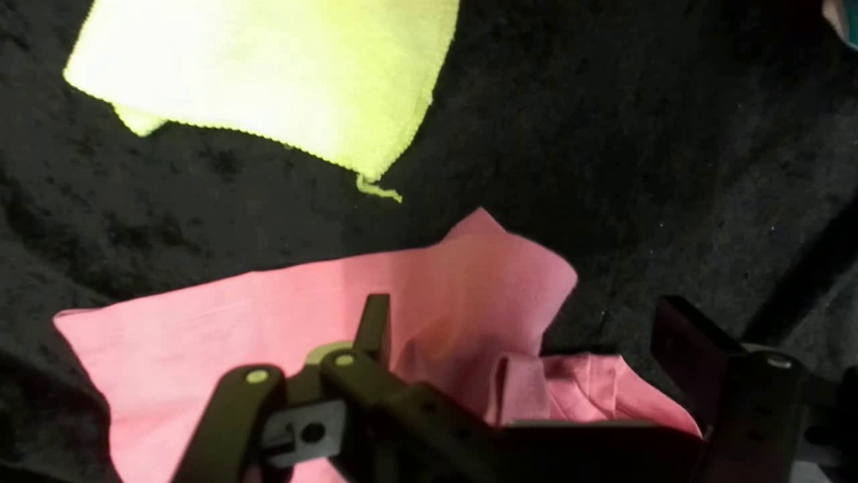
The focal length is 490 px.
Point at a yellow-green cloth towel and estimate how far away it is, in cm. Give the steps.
Pixel: (308, 72)
Edge pixels: (84, 92), (431, 92)
Span in pixels = 431 - 84 = 347 px
Actual span ≈ 12.4 cm
Distance = focal length * actual span / span in pixels = 490 * 12.4 / 347 = 17.5 cm
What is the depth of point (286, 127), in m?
0.190
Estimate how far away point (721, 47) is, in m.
0.202
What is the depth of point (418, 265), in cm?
20.5
